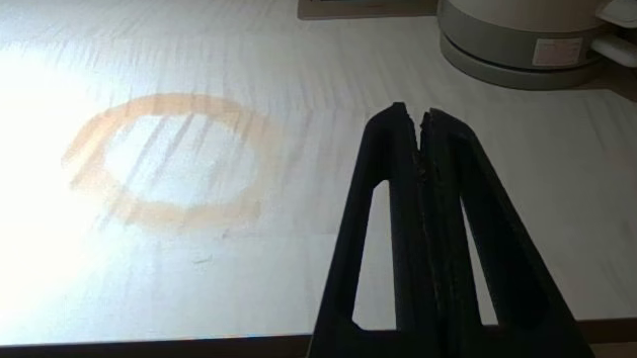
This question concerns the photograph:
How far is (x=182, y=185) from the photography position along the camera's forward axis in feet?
1.397

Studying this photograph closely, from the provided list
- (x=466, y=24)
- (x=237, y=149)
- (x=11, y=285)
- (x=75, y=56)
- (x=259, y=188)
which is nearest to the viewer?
(x=11, y=285)

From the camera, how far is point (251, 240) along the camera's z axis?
0.384 m

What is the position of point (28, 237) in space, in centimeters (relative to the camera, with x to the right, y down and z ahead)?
(-16.8, 3.3, 39.7)

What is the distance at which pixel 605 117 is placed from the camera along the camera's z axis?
457 mm

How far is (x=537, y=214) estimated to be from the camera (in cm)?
38.9

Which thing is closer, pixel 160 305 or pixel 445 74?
pixel 160 305

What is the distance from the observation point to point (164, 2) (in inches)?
25.27

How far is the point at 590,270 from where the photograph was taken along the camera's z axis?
353 millimetres

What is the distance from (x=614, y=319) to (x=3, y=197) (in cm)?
36.9

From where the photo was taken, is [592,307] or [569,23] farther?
[569,23]

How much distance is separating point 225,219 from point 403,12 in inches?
11.78

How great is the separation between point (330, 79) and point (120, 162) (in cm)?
17.1

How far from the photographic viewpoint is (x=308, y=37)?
571 mm

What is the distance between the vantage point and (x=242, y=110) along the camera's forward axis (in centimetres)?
48.9

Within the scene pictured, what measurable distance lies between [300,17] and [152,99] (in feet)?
0.551

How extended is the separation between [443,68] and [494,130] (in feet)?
0.301

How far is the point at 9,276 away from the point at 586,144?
36.8 centimetres

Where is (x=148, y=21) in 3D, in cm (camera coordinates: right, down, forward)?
(-15.6, -14.6, 61.2)

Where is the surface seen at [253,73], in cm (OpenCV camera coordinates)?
(-5.1, -8.6, 53.0)

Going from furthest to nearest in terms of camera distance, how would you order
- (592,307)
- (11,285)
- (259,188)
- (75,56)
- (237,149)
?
(75,56) > (237,149) > (259,188) > (11,285) > (592,307)

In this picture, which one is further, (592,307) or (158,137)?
(158,137)

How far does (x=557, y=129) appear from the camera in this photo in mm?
451
